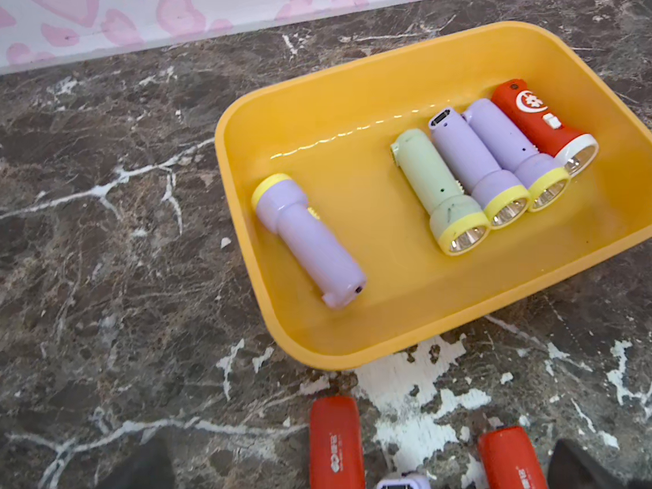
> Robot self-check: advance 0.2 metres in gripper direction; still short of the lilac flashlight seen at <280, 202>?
yep
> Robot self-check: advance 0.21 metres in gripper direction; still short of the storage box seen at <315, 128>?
yep
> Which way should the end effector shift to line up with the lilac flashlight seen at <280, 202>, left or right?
left
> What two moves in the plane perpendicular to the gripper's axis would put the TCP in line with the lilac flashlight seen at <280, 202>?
left 0.067 metres, then down 0.038 metres
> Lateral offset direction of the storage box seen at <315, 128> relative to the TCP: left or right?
left
